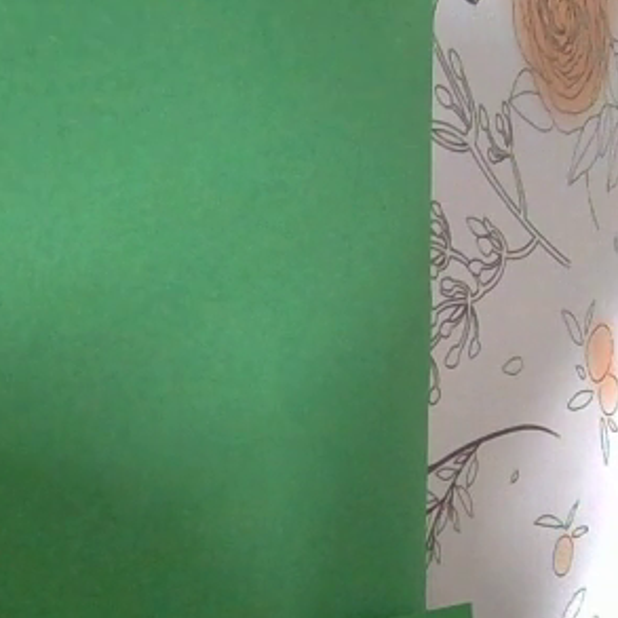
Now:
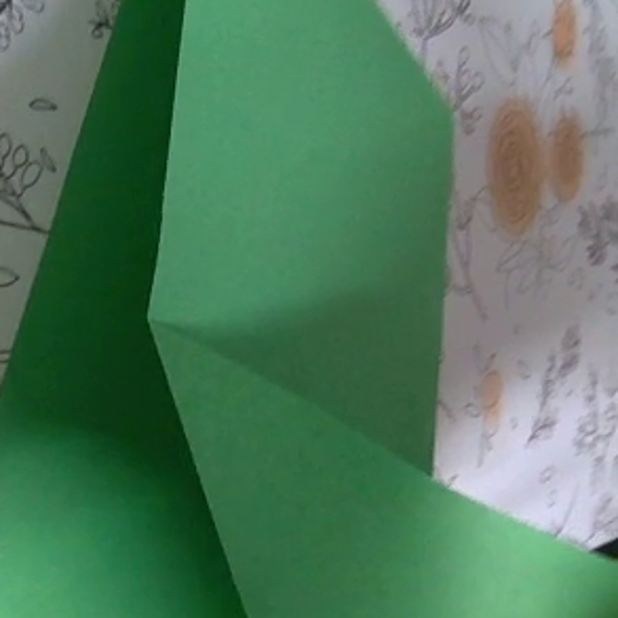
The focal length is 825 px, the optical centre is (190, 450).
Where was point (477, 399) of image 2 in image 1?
[584, 381]
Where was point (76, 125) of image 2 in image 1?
out of view
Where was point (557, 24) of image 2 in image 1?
out of view
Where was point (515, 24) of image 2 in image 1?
out of view
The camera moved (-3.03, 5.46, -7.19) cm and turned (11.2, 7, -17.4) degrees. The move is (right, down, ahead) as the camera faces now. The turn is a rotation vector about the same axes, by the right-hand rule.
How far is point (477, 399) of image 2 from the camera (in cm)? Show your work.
Match in image 1: (584, 381)
Lens distortion: small
Corrected for the turn = (584, 381) rotated by (-11.2, -7, 17.4) degrees = (451, 643)
Disparity in y = 643 - 399 = 244 px
Pixels from centre = 643 - 450 = 193 px
Depth = (focal length * move down - pixels from centre * move ahead) / disparity = (825 * 5.46 - 193 * (-7.19)) / 244 = (4504.5 - (-1387.67)) / 244 = 5892.17 / 244 = 24.1 cm
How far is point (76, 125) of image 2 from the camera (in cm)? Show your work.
Match in image 1: out of view, so can't triangulate
Depth by eye: about 12.9 cm
